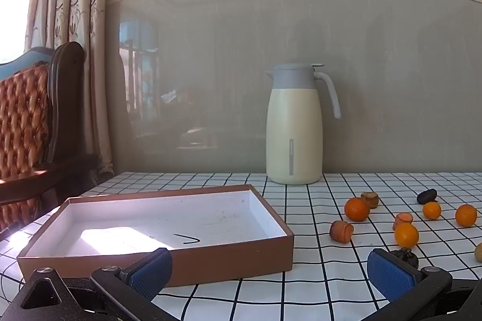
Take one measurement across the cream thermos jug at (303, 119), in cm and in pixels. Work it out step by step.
True span: about 26.6 cm
Opposite edges: (303, 63), (303, 184)
Span in pixels = 184 - 63 = 121 px
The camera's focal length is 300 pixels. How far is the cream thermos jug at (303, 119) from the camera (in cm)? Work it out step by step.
Distance from the camera = focal length * true span / span in pixels = 300 * 26.6 / 121 = 66.0 cm
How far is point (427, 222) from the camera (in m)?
0.44
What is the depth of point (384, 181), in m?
0.68
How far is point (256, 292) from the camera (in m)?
0.29
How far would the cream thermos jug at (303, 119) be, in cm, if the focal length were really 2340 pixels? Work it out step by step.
Distance from the camera = focal length * true span / span in pixels = 2340 * 26.6 / 121 = 514.4 cm
